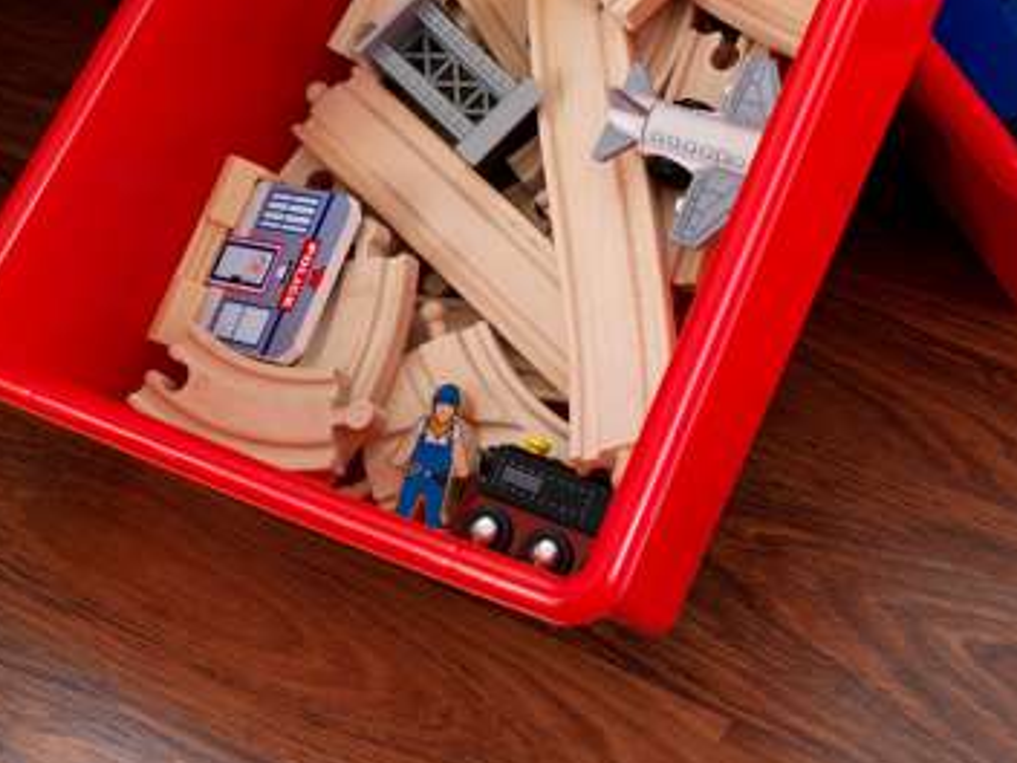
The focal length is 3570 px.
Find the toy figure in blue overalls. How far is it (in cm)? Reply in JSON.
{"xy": [434, 458], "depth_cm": 134.9}
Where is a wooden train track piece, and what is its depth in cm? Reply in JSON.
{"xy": [596, 223], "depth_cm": 140.0}
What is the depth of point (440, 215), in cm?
143.6
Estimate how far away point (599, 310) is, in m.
1.379
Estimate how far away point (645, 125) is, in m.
1.401
